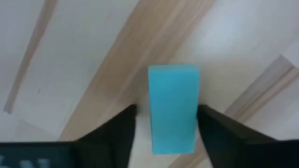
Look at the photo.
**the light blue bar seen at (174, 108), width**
2.7 centimeters

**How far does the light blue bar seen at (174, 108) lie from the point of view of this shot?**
8.5 centimeters

